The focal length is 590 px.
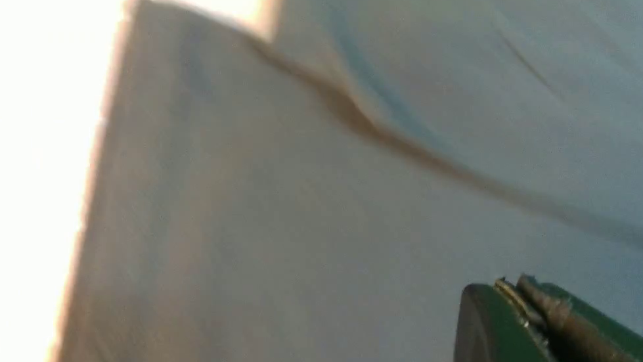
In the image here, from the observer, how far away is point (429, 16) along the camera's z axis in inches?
10.81

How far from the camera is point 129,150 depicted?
0.223 m

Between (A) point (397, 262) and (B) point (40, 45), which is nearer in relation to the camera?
(B) point (40, 45)

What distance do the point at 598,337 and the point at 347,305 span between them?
0.155 meters

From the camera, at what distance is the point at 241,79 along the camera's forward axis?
241mm

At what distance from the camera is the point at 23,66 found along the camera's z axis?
0.218m

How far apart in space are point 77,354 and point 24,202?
0.192ft

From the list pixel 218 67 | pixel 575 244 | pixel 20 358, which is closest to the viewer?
pixel 20 358

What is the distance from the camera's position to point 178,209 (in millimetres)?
227

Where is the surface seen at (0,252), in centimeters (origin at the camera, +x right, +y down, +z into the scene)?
(-11.5, 2.6, 20.8)

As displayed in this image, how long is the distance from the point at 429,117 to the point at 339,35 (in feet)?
0.175

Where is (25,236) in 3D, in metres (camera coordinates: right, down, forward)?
(-0.108, 0.020, 0.211)

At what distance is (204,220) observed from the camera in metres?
0.229

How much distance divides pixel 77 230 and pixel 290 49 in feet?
0.370

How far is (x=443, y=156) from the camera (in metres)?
0.266

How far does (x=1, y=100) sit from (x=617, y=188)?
10.93 inches

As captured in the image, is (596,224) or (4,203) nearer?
(4,203)

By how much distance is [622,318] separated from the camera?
292 mm

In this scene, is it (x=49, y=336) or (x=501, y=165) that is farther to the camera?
(x=501, y=165)

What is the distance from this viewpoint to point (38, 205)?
0.701 ft

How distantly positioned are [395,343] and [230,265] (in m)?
0.078

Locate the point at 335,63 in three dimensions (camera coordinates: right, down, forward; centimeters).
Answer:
(0.6, -5.0, 25.4)

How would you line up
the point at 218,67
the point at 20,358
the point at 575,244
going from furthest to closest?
1. the point at 575,244
2. the point at 218,67
3. the point at 20,358
